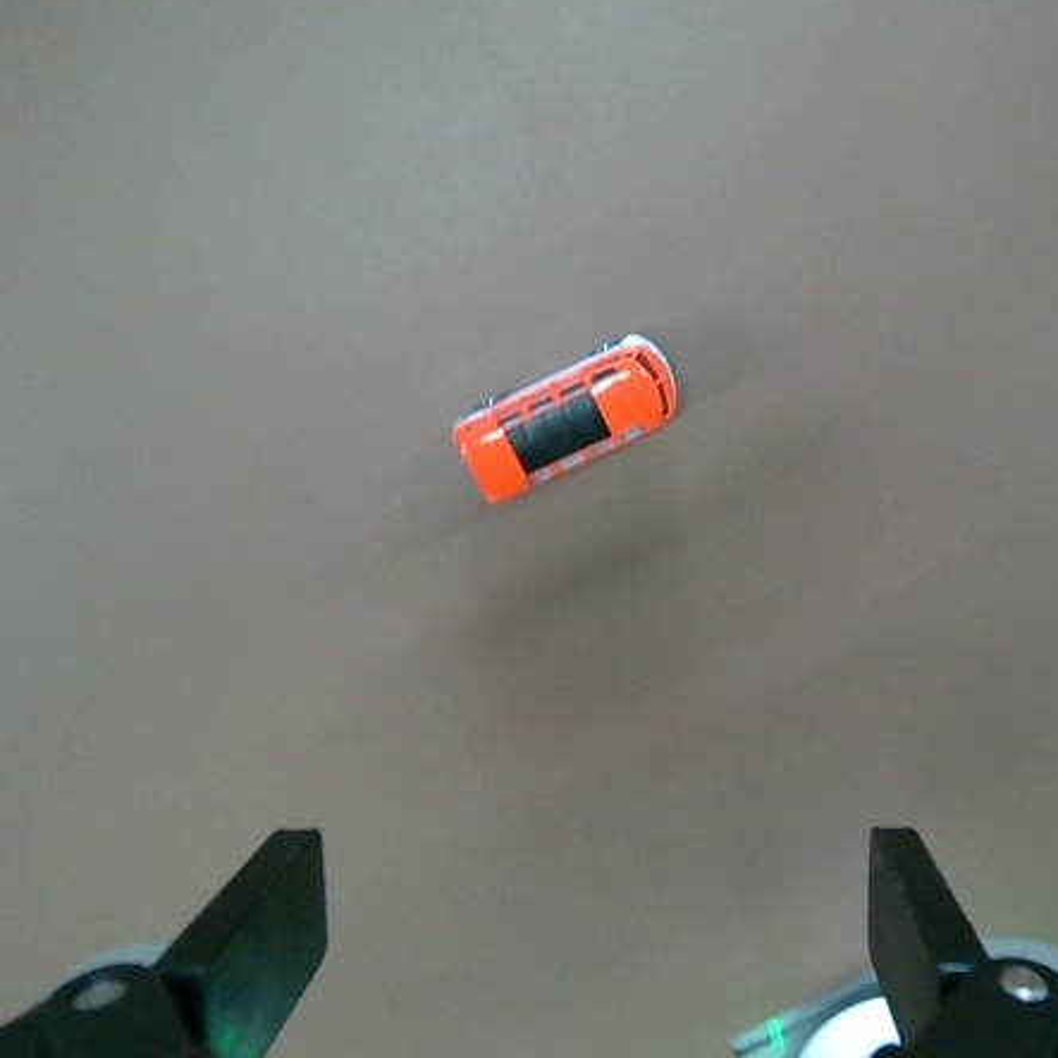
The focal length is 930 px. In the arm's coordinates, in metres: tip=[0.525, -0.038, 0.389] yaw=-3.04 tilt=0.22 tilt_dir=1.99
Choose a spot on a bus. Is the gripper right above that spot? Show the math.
Bus: at (564, 421)
Where the gripper would land: (591, 425)
Offset right in the picture ≈ -0.015 m
Offset up in the picture ≈ 0.003 m
Picture right, in the arm's axes = (cos(yaw), sin(yaw)) = (cos(-3.04), sin(-3.04)) = (-0.995, -0.101)
Picture up, in the arm's axes = (-sin(yaw), cos(yaw)) = (0.101, -0.995)
Move = offset right × picture right + offset up × picture up = -0.015 × (-0.995, -0.101) + 0.003 × (0.101, -0.995) = (0.015, -0.001) m
Target = tip + move = (0.525, -0.038) + (0.015, -0.001) = (0.540, -0.039) m
Distance to move = √(0.015² + (-0.001)²) = 0.015 m
Lined up (within 0.02 m)? 0.015 < 0.02, so yes
